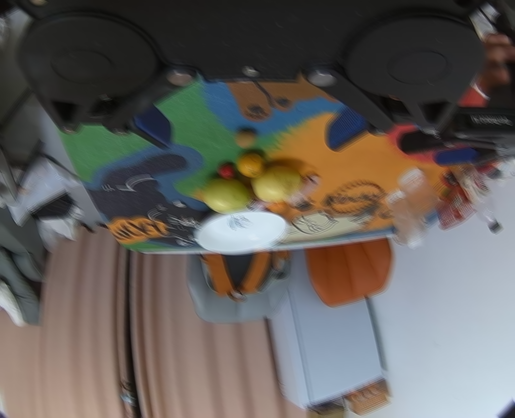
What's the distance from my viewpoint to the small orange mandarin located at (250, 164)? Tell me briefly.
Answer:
0.362 m, roughly.
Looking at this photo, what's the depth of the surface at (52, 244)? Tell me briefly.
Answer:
Depth: 1.482 m.
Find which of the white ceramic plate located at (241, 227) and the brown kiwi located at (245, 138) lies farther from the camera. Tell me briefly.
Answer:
The white ceramic plate, by depth.
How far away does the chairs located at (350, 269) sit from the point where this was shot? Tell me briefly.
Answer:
1.214 m or so.
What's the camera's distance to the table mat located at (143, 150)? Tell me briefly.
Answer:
It's roughly 0.338 m from the lens.
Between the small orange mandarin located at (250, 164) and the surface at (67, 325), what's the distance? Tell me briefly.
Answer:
About 1.860 m apart.
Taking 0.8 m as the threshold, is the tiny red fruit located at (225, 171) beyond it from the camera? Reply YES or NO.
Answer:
NO.
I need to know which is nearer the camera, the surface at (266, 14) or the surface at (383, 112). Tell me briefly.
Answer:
It looks like the surface at (266, 14) is nearer.
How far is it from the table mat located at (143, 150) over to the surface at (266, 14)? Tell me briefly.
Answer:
It comes to 0.348 m.
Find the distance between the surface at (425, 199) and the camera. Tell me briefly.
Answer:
Approximately 0.423 m.
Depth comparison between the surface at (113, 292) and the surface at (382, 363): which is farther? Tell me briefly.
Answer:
I'd go with the surface at (113, 292).
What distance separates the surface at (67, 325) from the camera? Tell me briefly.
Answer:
Looks like 1.224 m.
